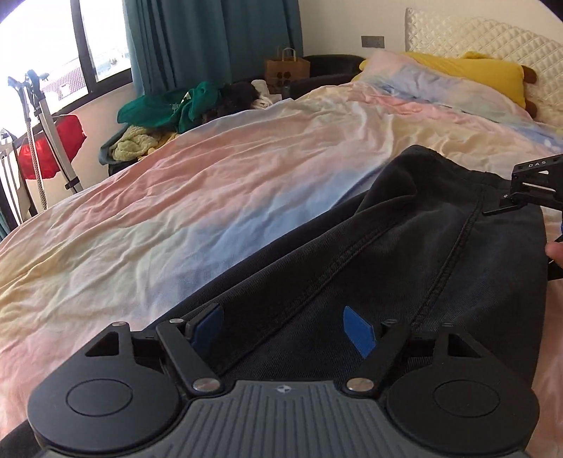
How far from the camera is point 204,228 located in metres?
0.309

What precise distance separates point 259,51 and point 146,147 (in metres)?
1.117

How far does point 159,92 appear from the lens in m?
1.263

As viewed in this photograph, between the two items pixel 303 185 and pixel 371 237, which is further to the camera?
pixel 303 185

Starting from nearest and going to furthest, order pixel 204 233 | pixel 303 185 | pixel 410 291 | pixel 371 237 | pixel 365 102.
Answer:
pixel 410 291 < pixel 371 237 < pixel 204 233 < pixel 303 185 < pixel 365 102

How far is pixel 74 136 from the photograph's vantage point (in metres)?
0.868

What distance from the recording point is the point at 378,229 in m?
0.215

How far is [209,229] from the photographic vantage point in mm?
305

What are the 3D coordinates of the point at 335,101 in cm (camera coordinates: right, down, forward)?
(15.0, -41.6, 67.6)

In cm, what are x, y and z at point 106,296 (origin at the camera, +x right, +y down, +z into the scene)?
(-19.9, 5.9, 23.8)

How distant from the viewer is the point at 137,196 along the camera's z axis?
1.285 ft

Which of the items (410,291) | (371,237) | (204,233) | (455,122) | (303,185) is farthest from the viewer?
(455,122)

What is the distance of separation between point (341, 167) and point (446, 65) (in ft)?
3.209

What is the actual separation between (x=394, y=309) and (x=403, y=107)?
28.93 inches

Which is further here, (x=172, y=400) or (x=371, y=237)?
(x=371, y=237)

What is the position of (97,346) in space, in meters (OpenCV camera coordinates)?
(-0.068, 0.037, 0.072)

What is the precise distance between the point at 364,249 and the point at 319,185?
0.177 m

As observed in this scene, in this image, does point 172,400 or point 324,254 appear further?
point 324,254

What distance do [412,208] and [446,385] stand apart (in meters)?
0.221

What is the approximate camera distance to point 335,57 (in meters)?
1.448

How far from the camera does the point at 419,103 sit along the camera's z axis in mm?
662

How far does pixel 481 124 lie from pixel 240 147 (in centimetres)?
68.1

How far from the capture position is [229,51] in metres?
1.400
